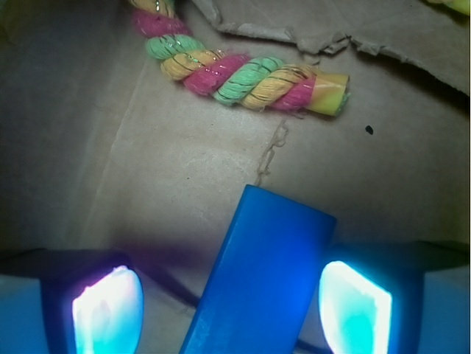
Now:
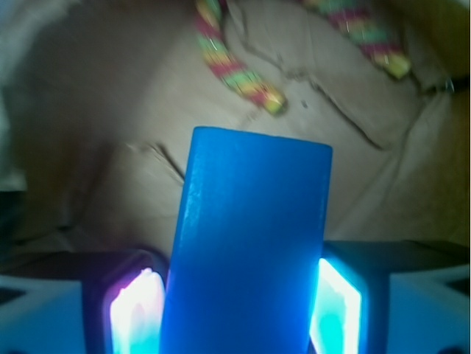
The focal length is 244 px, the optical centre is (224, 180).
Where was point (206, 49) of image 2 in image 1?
[165, 53]
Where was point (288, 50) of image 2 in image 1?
[299, 18]
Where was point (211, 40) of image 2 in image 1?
[170, 35]
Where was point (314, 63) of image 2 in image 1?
[348, 24]
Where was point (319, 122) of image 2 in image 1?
[397, 111]
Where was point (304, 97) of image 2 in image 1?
[355, 80]
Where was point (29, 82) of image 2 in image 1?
out of view
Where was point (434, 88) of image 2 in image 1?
out of view
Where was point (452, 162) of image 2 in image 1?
out of view
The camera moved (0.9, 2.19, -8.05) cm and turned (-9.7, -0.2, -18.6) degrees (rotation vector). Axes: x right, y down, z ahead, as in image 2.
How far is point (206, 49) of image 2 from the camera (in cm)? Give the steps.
Match in image 1: (165, 53)
Lens distortion: small
Without the rotation = (165, 53) rotated by (9.7, 0.2, 18.6) degrees = (215, -19)
Disparity in y = -19 − 49 = -68 px
Pixels from centre = -19 − 180 = -199 px
Depth = (focal length × move down − pixels from centre × move ahead) ÷ disparity = (244 × 2.19 − (-199) × (-8.05)) ÷ (-68) = (534.36 − 1601.95) ÷ (-68) = -1067.59 ÷ (-68) = 15.7 cm
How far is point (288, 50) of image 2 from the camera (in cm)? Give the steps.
Match in image 1: (299, 18)
Lens distortion: too large to triangulate
Depth by eye ≈ 16.5 cm
